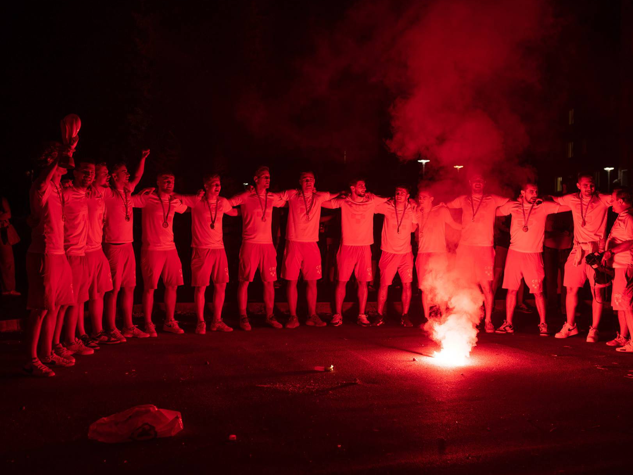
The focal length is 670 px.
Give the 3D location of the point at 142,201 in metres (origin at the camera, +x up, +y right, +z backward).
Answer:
(0.51, -2.47, -9.52)

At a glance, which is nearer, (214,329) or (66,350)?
(66,350)

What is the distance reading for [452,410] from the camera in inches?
234

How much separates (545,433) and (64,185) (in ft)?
19.0

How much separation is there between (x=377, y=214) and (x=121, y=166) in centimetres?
723

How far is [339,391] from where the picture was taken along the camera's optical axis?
260 inches

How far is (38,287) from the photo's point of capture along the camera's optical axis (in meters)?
7.09

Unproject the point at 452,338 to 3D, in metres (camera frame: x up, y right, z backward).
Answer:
(-1.28, 1.73, -8.46)

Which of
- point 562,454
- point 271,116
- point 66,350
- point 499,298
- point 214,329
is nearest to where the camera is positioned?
point 562,454

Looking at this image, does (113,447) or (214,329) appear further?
(214,329)

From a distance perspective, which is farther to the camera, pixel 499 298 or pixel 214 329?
pixel 499 298

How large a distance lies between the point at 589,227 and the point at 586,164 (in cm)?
3793

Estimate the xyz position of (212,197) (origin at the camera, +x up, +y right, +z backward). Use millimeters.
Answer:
(594, -1546, -9928)

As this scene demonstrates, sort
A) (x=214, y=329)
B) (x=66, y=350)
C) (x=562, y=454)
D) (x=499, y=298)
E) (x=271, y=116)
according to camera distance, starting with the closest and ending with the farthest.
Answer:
(x=562, y=454), (x=66, y=350), (x=214, y=329), (x=499, y=298), (x=271, y=116)

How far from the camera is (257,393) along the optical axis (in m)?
6.51

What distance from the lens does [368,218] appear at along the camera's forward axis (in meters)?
10.6

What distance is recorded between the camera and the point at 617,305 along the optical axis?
862cm

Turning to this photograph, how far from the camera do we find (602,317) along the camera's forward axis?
11.3 meters

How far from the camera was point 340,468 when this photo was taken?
15.1 ft

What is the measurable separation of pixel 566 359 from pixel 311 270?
13.1 ft

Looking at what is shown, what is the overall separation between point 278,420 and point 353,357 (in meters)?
2.54

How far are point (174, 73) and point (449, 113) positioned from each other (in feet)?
31.4

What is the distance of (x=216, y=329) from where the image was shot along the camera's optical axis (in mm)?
9886
